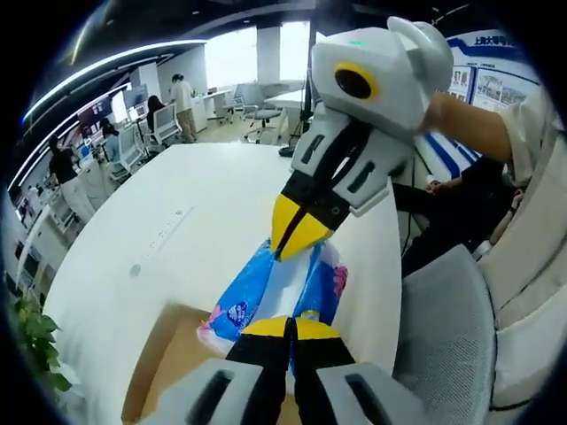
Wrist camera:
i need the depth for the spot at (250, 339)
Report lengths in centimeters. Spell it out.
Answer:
Eight centimetres
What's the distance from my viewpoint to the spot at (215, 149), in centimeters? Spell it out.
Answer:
Seventy-six centimetres
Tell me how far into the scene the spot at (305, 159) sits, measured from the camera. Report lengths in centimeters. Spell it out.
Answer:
Thirteen centimetres
